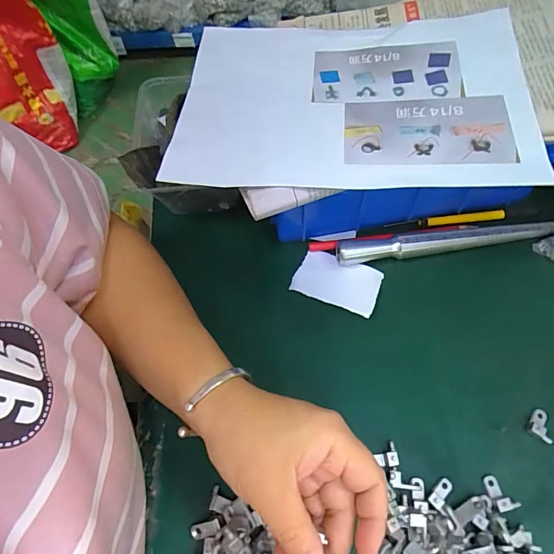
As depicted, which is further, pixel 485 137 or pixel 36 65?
pixel 36 65

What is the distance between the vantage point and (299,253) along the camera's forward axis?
401 millimetres

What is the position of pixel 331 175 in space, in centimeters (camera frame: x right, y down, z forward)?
(4.3, -7.8, 30.4)

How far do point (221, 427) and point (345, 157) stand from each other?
219mm

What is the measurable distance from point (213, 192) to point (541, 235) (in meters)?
0.334

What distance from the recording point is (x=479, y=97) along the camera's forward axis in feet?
1.073

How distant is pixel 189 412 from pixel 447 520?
192mm

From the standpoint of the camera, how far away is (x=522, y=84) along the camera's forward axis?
1.047 ft

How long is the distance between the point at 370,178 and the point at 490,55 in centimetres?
17.3

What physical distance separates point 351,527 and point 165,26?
2.779m

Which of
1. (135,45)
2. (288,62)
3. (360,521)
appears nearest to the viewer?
(360,521)

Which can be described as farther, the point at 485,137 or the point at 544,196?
the point at 544,196

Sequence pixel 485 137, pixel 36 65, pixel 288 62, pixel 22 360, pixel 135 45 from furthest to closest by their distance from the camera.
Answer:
pixel 135 45 > pixel 36 65 > pixel 288 62 > pixel 485 137 > pixel 22 360

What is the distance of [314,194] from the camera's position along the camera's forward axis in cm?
31.3

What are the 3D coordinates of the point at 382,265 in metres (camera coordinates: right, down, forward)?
(0.105, -0.012, 0.390)

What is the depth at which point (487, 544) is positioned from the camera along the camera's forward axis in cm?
26.1

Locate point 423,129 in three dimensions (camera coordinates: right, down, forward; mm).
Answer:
(121, -121, 320)

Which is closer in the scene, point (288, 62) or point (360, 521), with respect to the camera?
point (360, 521)

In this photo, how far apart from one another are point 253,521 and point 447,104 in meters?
0.357

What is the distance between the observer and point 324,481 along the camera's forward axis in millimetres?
231

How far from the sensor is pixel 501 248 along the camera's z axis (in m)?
0.394

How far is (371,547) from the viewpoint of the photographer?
8.33 inches

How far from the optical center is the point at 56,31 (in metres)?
1.858
